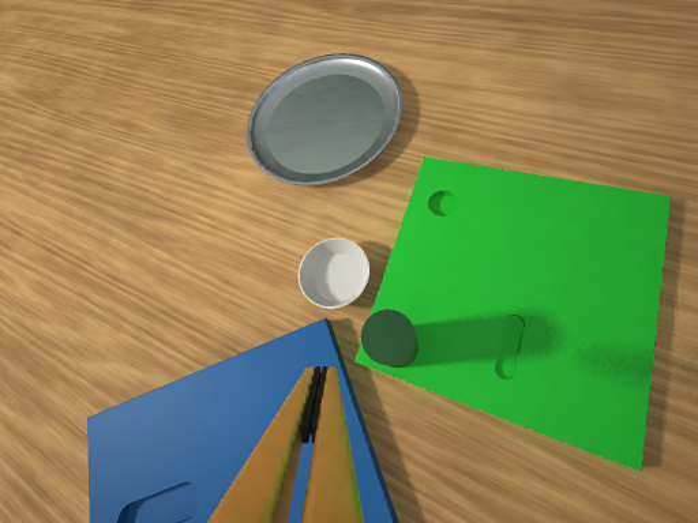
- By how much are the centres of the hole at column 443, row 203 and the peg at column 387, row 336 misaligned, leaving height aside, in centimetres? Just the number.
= 10.4
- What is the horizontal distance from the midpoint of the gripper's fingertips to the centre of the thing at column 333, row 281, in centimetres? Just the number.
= 6.8
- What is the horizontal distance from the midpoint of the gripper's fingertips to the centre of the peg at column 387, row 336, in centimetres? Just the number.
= 2.6
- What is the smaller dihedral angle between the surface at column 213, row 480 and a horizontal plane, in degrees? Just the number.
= 0
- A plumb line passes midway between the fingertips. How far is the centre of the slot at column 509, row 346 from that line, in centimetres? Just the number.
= 8.6
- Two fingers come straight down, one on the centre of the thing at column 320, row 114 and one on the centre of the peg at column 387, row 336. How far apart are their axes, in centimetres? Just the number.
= 20.4
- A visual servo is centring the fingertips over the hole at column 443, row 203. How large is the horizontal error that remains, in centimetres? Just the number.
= 12.6
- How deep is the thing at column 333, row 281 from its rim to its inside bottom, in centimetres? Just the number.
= 1.3
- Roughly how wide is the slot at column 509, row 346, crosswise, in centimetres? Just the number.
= 1.1
